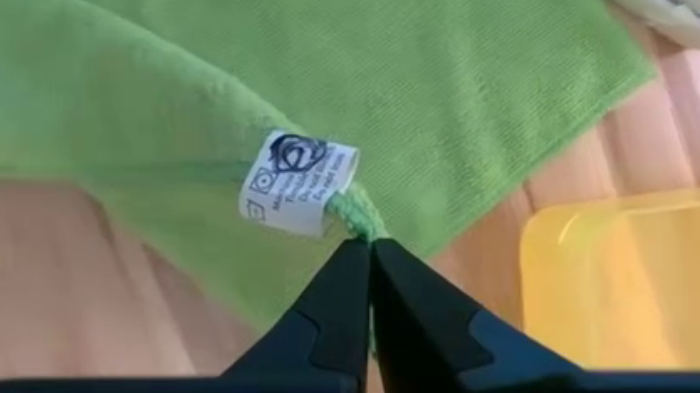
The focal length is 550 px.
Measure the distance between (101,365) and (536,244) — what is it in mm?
196

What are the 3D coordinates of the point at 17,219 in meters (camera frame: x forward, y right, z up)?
(0.210, -0.134, -0.009)

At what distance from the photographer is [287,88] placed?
8.94 inches

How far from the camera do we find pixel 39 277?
0.216 m

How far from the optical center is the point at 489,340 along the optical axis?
0.218ft

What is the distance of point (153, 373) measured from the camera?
0.763 feet

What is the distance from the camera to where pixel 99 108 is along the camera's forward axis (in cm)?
19.5

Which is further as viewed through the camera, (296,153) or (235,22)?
(235,22)

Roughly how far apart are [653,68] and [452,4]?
10.9cm

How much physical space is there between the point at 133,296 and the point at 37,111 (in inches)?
3.32

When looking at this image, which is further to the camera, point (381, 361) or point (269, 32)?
point (269, 32)

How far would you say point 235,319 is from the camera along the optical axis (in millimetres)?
237

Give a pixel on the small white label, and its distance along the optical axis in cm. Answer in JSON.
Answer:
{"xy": [299, 180], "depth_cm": 12.6}

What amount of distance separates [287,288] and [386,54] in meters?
0.109

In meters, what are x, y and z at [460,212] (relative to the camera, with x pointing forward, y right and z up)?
(0.252, 0.050, -0.007)

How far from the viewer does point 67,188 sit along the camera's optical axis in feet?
0.697

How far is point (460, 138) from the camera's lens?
24.7 cm

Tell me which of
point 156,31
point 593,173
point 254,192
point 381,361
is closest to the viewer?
point 381,361
